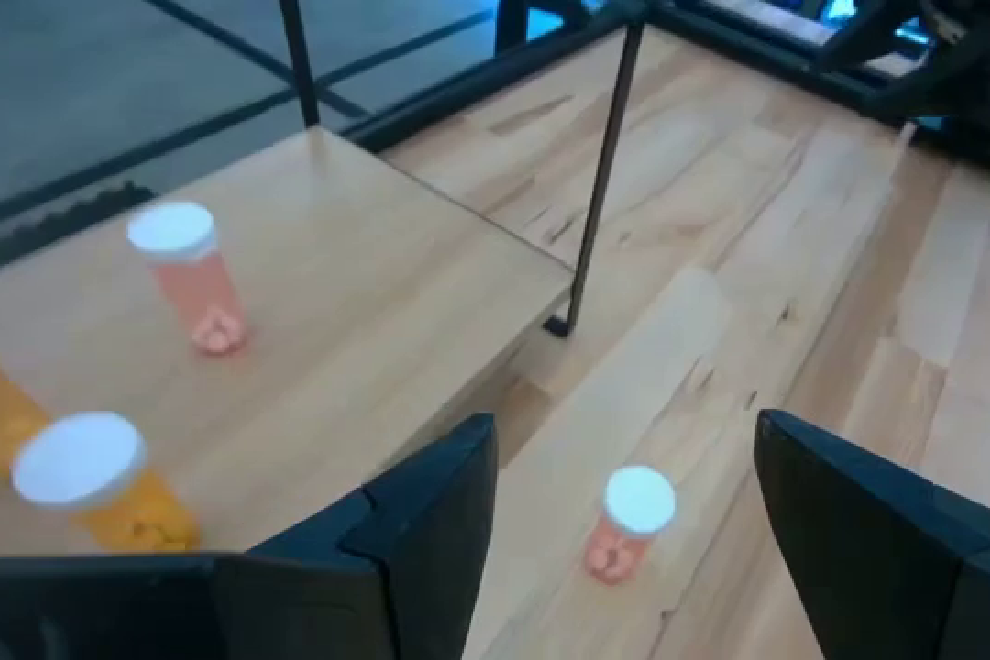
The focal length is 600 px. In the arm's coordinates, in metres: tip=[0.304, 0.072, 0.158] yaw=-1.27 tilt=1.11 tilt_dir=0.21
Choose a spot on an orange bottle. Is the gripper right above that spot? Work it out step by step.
Orange bottle: at (92, 481)
Where the gripper would land: below the picture
Gap right in the picture ≈ -0.122 m
Gap up in the picture ≈ 0.013 m
Picture right, in the arm's axes = (cos(yaw), sin(yaw)) = (cos(-1.27), sin(-1.27)) = (0.296, -0.955)
Picture up, in the arm's axes = (-sin(yaw), cos(yaw)) = (0.955, 0.296)
Move = gap right · picture right + gap up · picture up = -0.122 · (0.296, -0.955) + 0.013 · (0.955, 0.296) = (-0.024, 0.120) m
Target = tip + move = (0.304, 0.072) + (-0.024, 0.120) = (0.280, 0.192) m
Length of the move = √((-0.024)² + 0.120²) = 0.122 m
Lined up (within 0.02 m)? 0.122 ≥ 0.02, so no
